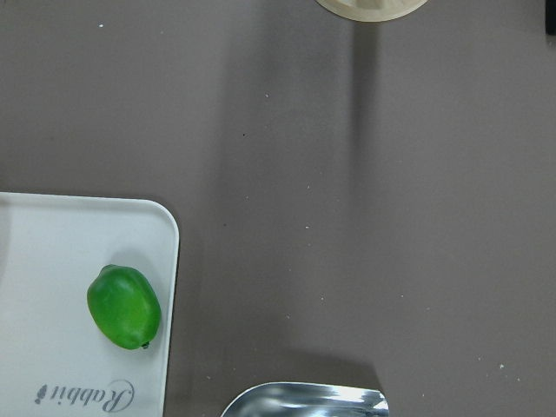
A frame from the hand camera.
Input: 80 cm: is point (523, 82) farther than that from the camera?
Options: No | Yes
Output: No
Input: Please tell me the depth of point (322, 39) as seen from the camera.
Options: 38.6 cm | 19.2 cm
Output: 38.6 cm
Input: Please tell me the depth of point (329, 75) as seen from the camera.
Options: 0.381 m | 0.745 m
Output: 0.381 m
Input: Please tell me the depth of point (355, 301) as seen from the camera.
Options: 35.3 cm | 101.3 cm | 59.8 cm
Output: 35.3 cm
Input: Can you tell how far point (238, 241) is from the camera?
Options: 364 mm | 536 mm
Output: 364 mm
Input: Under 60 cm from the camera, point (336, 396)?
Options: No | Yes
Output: Yes
